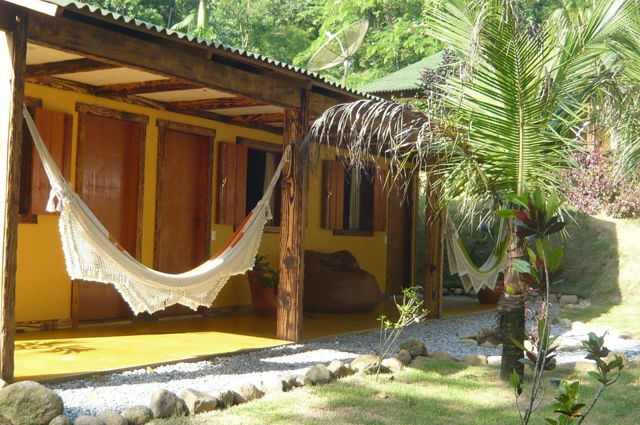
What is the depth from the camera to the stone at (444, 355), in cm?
495.3
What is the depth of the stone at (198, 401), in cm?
327.0
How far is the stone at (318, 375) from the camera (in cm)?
398.2
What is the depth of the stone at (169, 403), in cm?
313.7
